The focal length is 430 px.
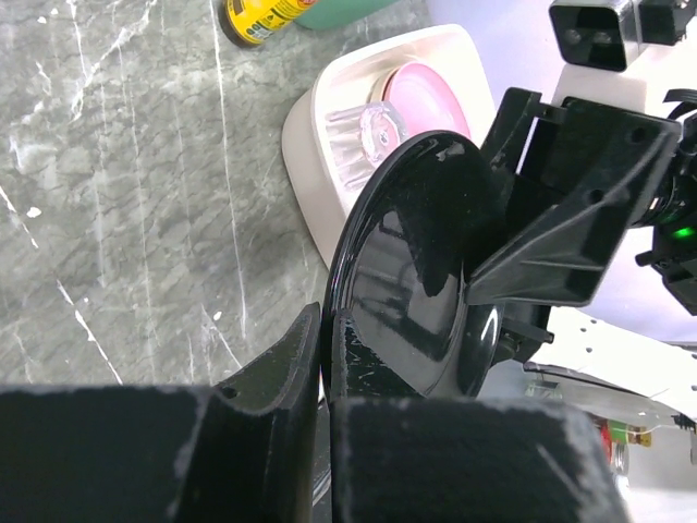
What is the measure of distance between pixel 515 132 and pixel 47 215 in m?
0.286

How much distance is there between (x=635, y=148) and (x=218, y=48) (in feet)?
1.040

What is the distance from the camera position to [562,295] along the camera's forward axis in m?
0.235

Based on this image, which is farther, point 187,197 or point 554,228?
point 187,197

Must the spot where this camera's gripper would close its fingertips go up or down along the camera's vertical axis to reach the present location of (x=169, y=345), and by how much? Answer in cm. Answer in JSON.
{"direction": "down", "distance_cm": 4.2}

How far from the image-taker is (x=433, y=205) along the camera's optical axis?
7.66 inches

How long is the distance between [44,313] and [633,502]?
3.538ft

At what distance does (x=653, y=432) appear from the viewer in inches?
29.97

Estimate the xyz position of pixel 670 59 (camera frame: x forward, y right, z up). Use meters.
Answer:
(0.210, 0.161, 0.102)

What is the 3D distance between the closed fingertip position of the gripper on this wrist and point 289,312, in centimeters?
25.5

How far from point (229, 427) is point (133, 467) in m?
0.011

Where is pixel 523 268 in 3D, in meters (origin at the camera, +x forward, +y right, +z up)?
(0.219, 0.091, -0.002)

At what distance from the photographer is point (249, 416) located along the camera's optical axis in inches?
1.62

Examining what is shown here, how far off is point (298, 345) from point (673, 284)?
0.307m

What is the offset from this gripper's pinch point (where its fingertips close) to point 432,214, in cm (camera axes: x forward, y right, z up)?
(4.6, 4.5, 4.1)

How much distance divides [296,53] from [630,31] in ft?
1.015

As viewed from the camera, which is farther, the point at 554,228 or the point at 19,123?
the point at 19,123

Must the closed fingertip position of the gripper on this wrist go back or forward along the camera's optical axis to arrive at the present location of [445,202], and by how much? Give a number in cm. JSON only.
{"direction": "forward", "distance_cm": 5.1}

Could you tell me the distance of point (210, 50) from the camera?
1.151 feet

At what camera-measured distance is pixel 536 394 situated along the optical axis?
80.0 cm

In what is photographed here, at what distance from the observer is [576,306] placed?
237 millimetres

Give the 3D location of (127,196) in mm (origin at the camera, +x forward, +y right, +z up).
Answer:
(296, -153, 47)

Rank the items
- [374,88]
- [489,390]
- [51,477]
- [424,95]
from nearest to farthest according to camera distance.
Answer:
1. [51,477]
2. [374,88]
3. [424,95]
4. [489,390]

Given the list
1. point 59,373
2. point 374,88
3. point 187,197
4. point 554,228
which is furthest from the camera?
point 374,88

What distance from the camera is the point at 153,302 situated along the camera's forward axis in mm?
305

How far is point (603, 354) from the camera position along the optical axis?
44.3 centimetres
